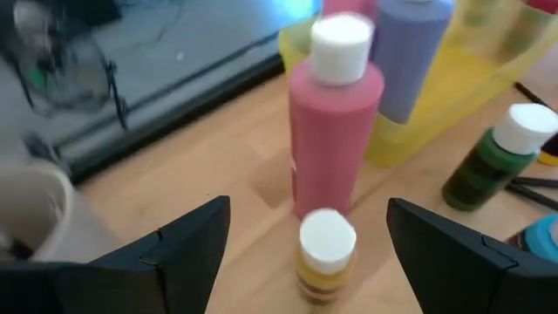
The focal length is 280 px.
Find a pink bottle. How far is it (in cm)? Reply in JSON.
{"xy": [336, 81], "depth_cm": 13.4}
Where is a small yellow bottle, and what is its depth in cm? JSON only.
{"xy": [326, 260], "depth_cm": 12.9}
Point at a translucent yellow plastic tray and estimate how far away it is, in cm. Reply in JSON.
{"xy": [485, 57], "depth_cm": 36.4}
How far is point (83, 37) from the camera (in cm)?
135.1
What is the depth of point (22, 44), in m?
1.30
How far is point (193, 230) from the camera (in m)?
0.07
